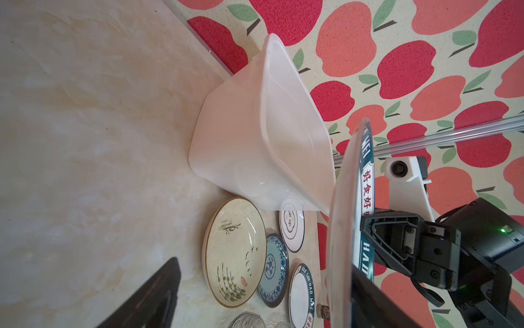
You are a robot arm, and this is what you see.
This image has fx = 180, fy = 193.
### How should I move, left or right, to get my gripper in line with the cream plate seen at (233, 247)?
left

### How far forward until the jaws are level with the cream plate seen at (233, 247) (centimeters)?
19.3

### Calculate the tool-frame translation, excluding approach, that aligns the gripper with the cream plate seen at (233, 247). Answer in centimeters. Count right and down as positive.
-5.0, 22.4

